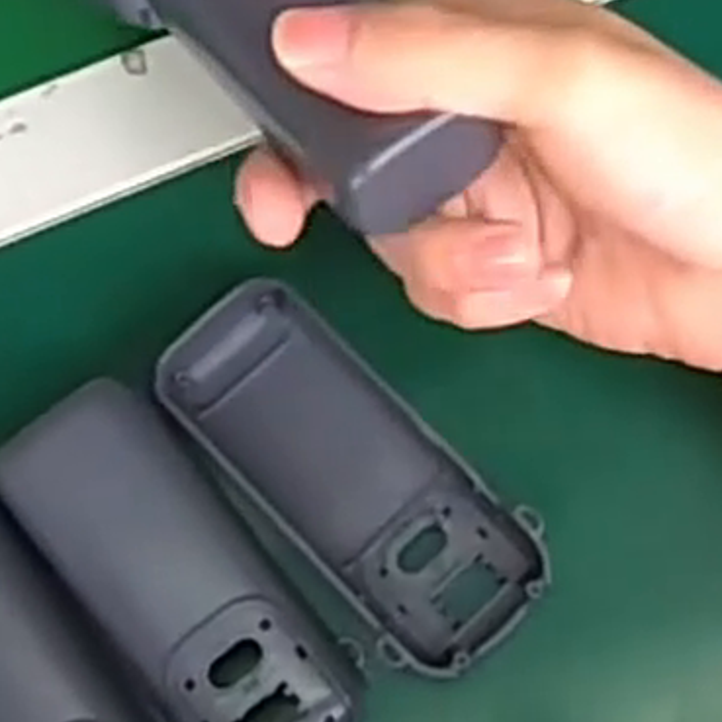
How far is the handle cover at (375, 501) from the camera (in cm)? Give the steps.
Endpoints: (192, 323), (505, 639)
Actual size ≈ 11.0 cm
Size in the image = √((505 - 192)² + (639 - 323)²) = 445 px
Focal length ≈ 1460 px
Depth = focal length × actual size / size in the image = 1460 × 11.0 / 445 = 36.1 cm
